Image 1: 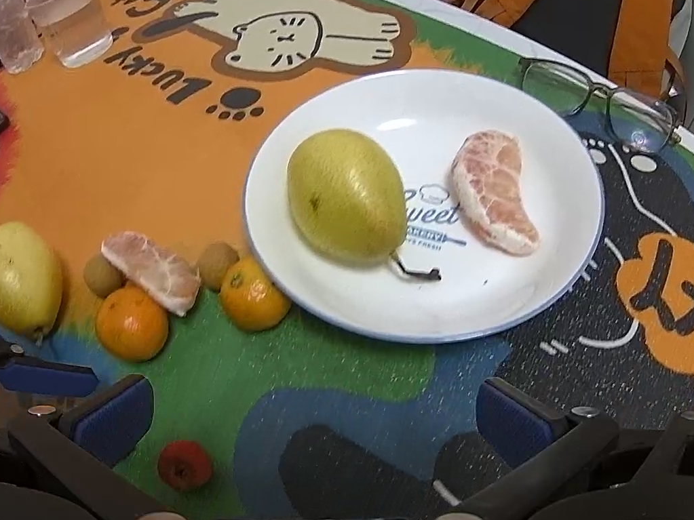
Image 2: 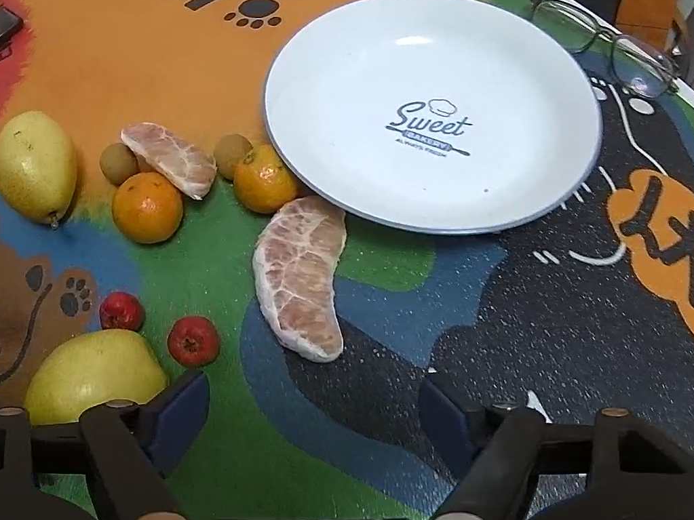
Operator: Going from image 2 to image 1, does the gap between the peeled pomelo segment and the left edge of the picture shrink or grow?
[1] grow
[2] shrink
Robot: 1
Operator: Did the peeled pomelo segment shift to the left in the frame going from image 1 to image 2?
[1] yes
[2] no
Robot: 1
